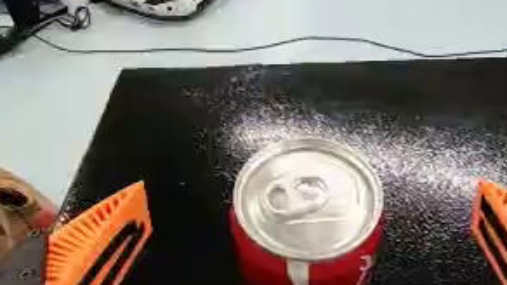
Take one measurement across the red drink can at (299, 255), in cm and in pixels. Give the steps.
Real size: about 4.9 cm
Endpoints: (238, 255), (374, 255)
Size in pixels = 374 - 238 = 136 px
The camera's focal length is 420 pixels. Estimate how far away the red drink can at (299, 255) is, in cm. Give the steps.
Depth = focal length * real size / size in pixels = 420 * 4.9 / 136 = 15.1 cm
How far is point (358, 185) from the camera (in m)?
0.156
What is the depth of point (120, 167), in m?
0.289
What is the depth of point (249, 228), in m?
0.142
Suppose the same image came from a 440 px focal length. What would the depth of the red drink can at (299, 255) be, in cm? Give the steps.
Depth = focal length * real size / size in pixels = 440 * 4.9 / 136 = 15.9 cm
